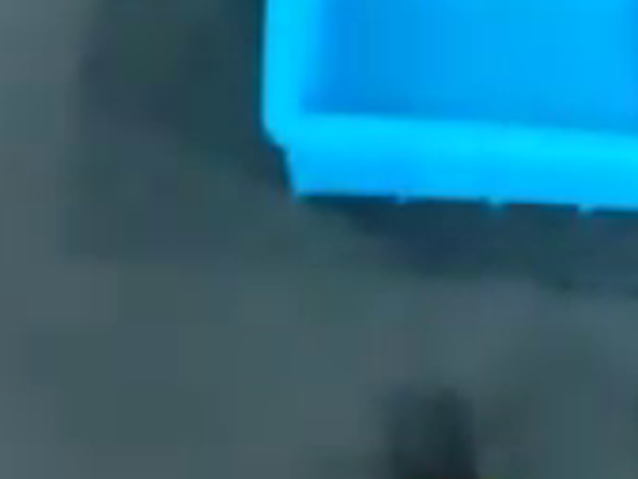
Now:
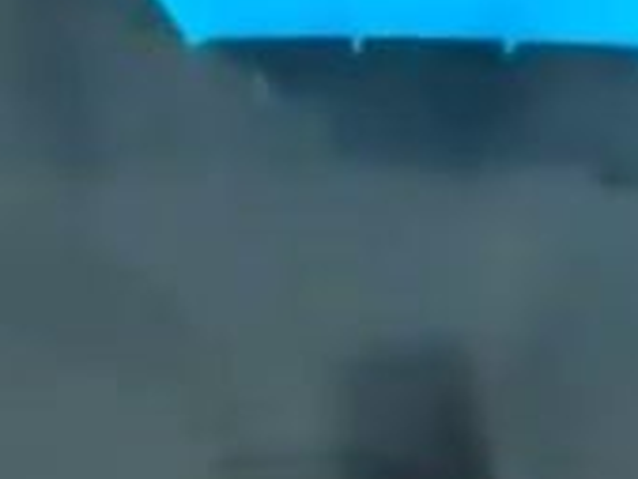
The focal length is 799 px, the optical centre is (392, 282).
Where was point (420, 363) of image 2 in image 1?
[435, 397]
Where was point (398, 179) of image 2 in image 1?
[424, 284]
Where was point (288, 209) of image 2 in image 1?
[357, 300]
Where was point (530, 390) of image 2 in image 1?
[502, 416]
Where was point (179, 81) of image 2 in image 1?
[289, 215]
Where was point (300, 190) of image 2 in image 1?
[364, 289]
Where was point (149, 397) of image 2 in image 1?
[263, 413]
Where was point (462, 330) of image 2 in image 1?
[461, 378]
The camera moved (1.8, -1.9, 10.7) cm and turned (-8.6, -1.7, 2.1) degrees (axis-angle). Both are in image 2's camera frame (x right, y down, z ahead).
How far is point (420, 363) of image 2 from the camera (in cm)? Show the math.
In image 1: (435, 397)
Lens distortion: small
With the camera's turn undone = (435, 397) rotated by (8.6, 1.7, -2.1) degrees = (460, 274)
Shift in y = 274 - 363 = -89 px
Pixels from centre = 274 - 282 = -8 px
Depth = (focal length * move down - pixels from centre * move ahead) / shift = (799 * (-1.9) - (-8) * 10.7) / (-89) = (-1518.1 - (-85.6)) / (-89) = -1432.5 / (-89) = 16.1 cm
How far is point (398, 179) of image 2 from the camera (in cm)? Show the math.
In image 1: (424, 284)
Lens distortion: small
With the camera's turn undone = (424, 284) rotated by (8.6, 1.7, -2.1) degrees = (446, 161)
Shift in x = 446 - 398 = 48 px
Pixels from centre = 446 - 392 = 54 px
Depth = (focal length * move right - pixels from centre * move ahead) / shift = (799 * 1.8 - 54 * 10.7) / 48 = (1438.2 - 577.8) / 48 = 860.4 / 48 = 17.9 cm
